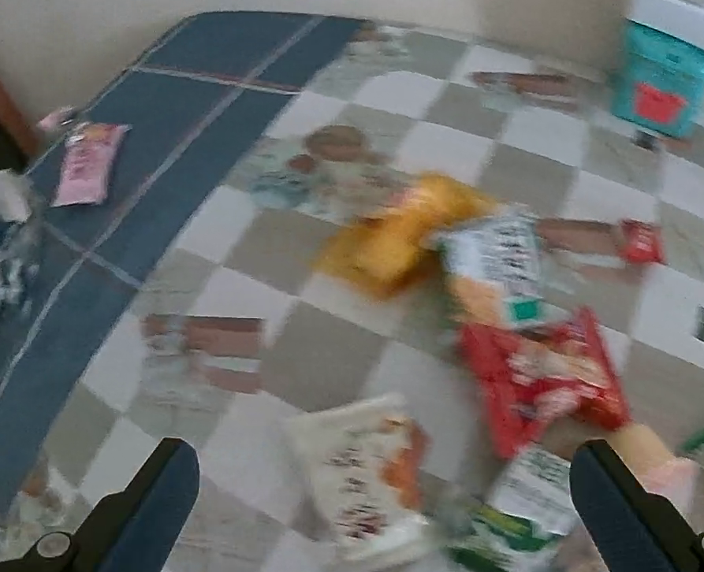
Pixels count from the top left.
Between pixel 472,478 and the green-and-white packet seen at 514,517, the greater distance from the camera belongs to pixel 472,478.
Between pixel 366,349 and the red packet seen at 540,380, the greater distance from the camera belongs to pixel 366,349.
Between the white packet seen at 364,483 and pixel 113,143, the greater distance from the camera belongs to pixel 113,143.
Between pixel 292,458 and pixel 182,177, the greater distance from the camera belongs to pixel 182,177.
